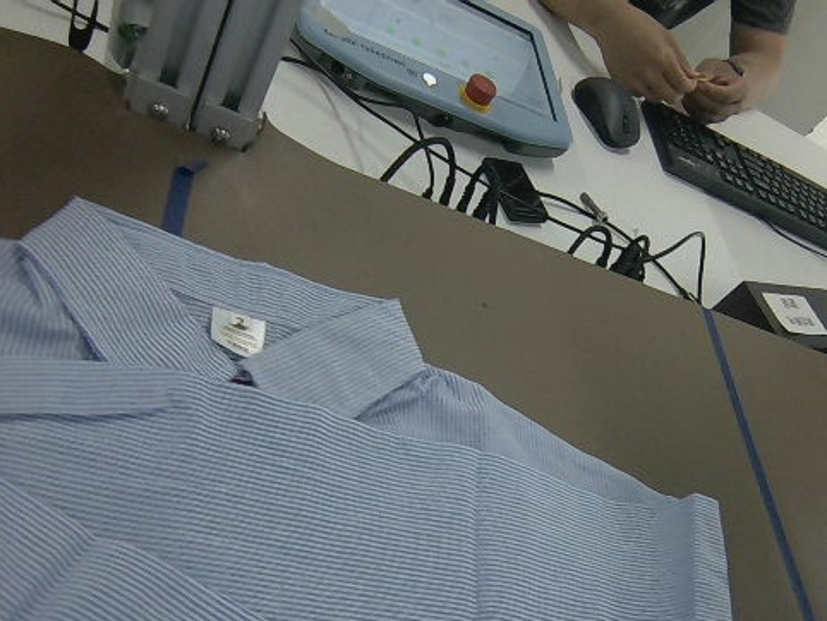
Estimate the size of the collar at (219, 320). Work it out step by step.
Actual span ≈ 18.2 cm
Edge pixels: (23, 257), (406, 380)
Apparent span = √((406 - 23)² + (380 - 257)²) = 402 px
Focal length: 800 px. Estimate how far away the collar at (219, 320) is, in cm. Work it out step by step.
Depth = focal length × actual span / apparent span = 800 × 18.2 / 402 = 36.2 cm
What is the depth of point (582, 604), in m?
0.400
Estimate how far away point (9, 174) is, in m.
0.367
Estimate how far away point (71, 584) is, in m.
0.281
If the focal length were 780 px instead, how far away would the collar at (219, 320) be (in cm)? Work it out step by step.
Depth = focal length × actual span / apparent span = 780 × 18.2 / 402 = 35.3 cm
